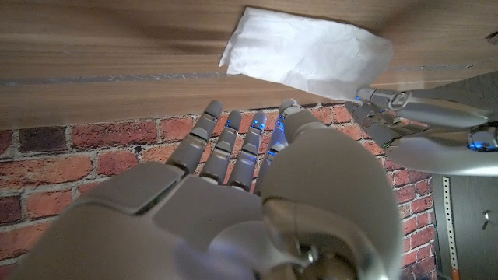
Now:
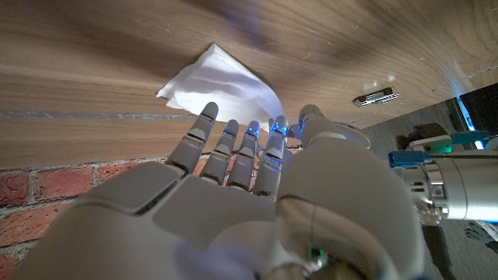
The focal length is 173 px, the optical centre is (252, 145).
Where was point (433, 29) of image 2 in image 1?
out of view
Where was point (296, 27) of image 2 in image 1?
out of view
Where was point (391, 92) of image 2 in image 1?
out of view
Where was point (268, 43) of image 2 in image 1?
out of view
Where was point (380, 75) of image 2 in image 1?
out of view
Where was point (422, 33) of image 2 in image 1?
out of view
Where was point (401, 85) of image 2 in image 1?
out of view
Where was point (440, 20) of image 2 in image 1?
out of view
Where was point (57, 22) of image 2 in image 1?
out of view
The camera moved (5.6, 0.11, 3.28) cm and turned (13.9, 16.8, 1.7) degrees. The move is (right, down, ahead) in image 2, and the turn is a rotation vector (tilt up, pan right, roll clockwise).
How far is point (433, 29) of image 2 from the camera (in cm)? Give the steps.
Same point in image 1: out of view, so can't triangulate
Depth by eye ≈ 19.0 cm
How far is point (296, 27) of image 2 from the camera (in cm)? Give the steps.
Same point in image 1: out of view, so can't triangulate
Depth by eye ≈ 15.0 cm
